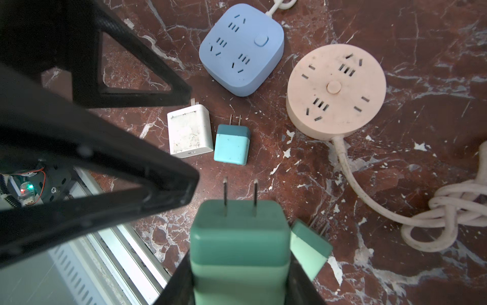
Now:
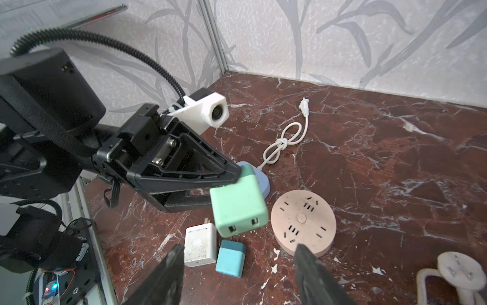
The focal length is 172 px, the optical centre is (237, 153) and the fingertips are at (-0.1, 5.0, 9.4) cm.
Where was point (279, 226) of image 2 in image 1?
[299, 101]
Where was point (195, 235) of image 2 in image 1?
[181, 121]
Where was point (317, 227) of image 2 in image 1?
[357, 97]
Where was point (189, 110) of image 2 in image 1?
out of view
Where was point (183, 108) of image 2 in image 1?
out of view
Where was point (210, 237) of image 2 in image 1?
[202, 122]
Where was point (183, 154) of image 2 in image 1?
out of view
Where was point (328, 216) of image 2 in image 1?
[375, 80]
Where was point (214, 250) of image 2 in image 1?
[210, 138]
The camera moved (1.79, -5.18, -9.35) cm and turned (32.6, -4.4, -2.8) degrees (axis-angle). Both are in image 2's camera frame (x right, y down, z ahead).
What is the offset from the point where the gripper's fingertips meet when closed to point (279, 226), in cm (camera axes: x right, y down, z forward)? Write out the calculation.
Match in image 1: (299, 101)
Lens distortion: small
With the camera's turn undone = (299, 101) rotated by (-32.6, 4.4, 2.8) degrees = (315, 205)
Shift in x = 315 - 279 = 36 px
Pixels from centre = 315 - 237 = 78 px
Depth = (focal length · move right - pixels from centre · move ahead) / shift = (172 · 1.79 - 78 · (-9.35)) / 36 = (307.88 - (-729.3)) / 36 = 1037.18 / 36 = 28.8 cm
Right of the camera ≈ 7.1 cm
Down from the camera ≈ 11.5 cm
Offset = (right, down, depth) - fingertips = (7.1, 11.5, 28.8) - (-0.1, 5.0, 9.4) = (7.2, 6.5, 19.4) cm
Is that point where the fingertips would close? no
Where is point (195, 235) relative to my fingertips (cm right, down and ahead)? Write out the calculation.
Match in image 1: (181, 121)
Lens distortion: small, but non-square pixels can throw off triangulation
Depth by eye ≈ 31.4 cm
Right of the camera ≈ -7.5 cm
Down from the camera ≈ 14.0 cm
Offset = (right, down, depth) - fingertips = (-7.5, 14.0, 31.4) - (-0.1, 5.0, 9.4) = (-7.4, 9.0, 22.0) cm
Is that point where the fingertips would close? no
